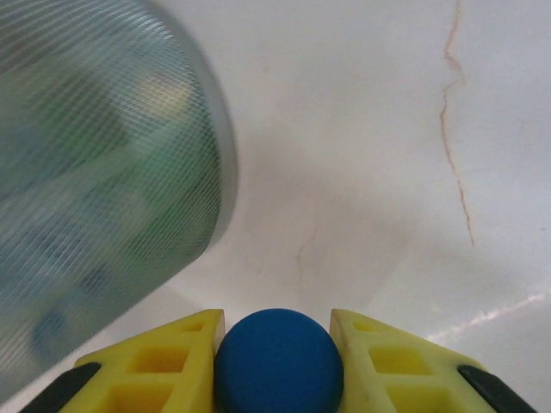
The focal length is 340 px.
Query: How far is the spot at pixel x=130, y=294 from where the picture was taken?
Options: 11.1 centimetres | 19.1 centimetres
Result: 19.1 centimetres
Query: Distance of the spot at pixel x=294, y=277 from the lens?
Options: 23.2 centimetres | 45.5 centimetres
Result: 23.2 centimetres
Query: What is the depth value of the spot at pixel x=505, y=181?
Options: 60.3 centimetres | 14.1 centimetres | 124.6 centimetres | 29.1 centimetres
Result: 14.1 centimetres
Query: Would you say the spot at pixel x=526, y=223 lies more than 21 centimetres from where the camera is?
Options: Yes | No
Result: No
